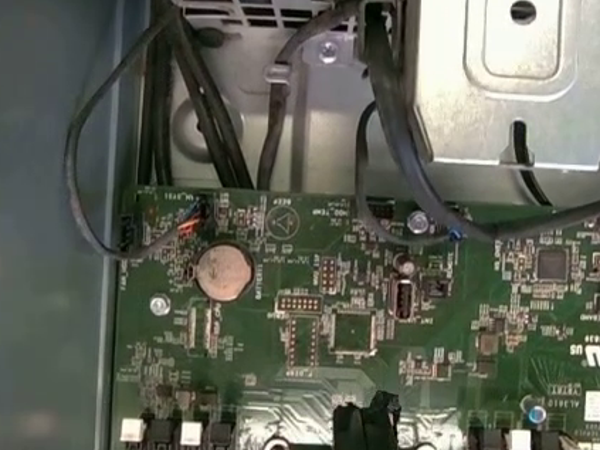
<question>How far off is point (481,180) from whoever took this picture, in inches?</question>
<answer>8.8</answer>
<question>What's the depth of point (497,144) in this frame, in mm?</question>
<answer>128</answer>
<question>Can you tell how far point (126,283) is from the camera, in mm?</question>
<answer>216</answer>
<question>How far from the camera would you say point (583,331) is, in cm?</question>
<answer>21.2</answer>
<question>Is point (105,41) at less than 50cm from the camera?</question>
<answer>Yep.</answer>
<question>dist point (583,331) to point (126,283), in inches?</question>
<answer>6.9</answer>
